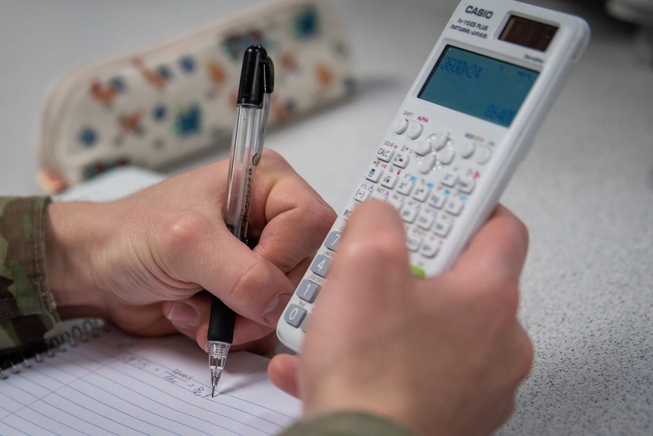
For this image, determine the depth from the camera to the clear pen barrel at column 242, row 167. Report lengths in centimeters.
Its depth is about 33.7 centimeters.
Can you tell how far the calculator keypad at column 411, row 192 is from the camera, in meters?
Close to 0.298 meters.
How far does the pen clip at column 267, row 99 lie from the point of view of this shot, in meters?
Roughly 0.345 meters from the viewpoint.
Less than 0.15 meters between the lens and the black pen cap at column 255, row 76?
No
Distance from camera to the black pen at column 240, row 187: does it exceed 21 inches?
No
